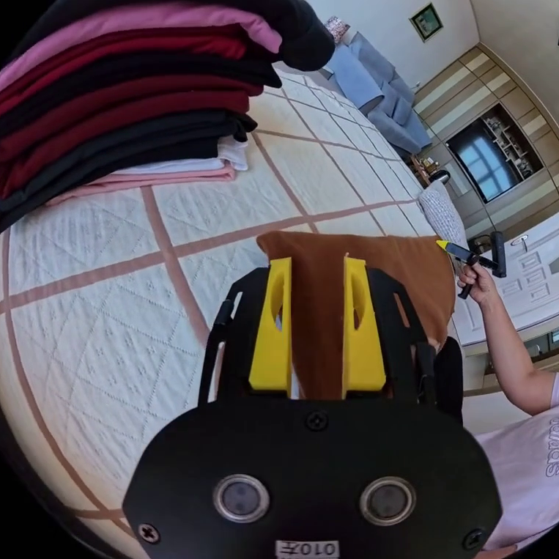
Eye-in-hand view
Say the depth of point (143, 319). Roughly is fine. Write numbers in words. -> Fifteen centimetres
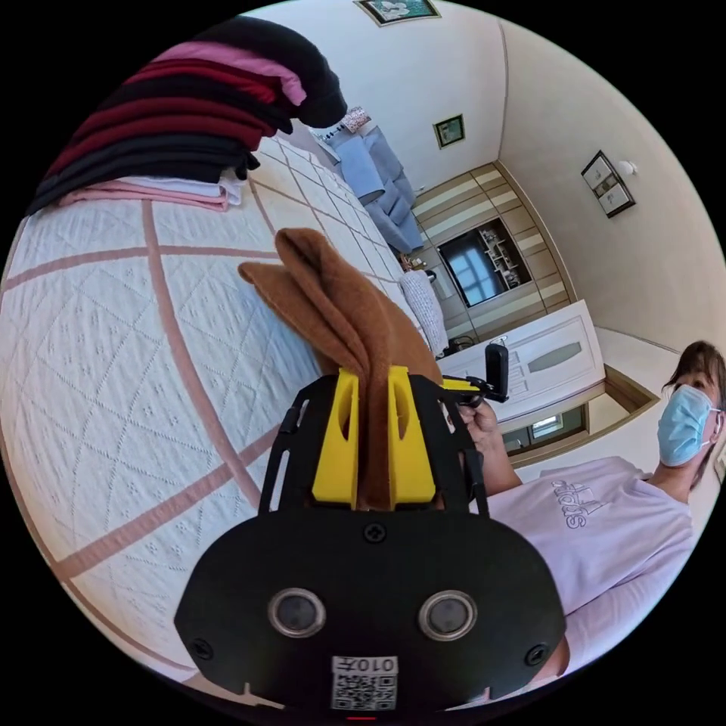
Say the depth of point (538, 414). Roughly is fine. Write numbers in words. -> One hundred eighty-six centimetres
